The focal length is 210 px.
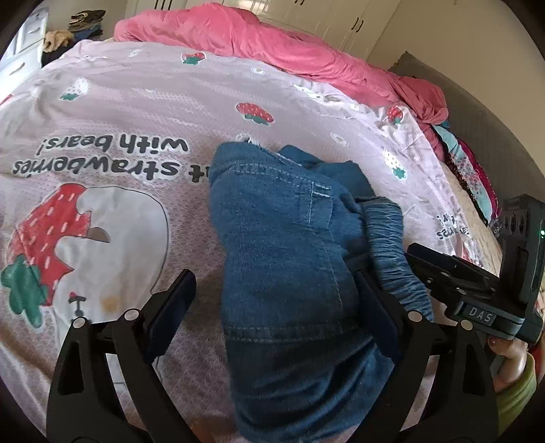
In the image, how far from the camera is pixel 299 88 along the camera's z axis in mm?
447

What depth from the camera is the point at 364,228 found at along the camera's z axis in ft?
0.432

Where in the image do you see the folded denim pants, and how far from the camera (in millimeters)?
(290, 259), 95 millimeters

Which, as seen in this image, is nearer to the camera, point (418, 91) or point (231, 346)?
point (231, 346)

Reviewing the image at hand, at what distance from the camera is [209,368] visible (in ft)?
0.301

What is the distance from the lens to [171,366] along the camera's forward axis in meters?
0.084

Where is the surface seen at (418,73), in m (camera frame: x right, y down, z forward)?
(1.379, -1.354, 1.263)

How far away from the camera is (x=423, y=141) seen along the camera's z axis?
1.508 feet

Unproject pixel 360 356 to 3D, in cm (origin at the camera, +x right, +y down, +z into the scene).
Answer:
(4.2, 6.7, 7.8)

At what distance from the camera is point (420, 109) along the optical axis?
0.808 m

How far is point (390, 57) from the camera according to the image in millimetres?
1678

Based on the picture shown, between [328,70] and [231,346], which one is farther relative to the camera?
[328,70]

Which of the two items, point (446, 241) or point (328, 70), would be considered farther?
point (328, 70)

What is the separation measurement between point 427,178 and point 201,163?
0.498 metres

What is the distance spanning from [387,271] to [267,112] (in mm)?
279

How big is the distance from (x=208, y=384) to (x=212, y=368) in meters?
0.010

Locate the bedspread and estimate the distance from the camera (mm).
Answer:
[143, 112], 191 mm

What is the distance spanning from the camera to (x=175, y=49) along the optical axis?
339mm

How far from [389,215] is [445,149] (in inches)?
47.63
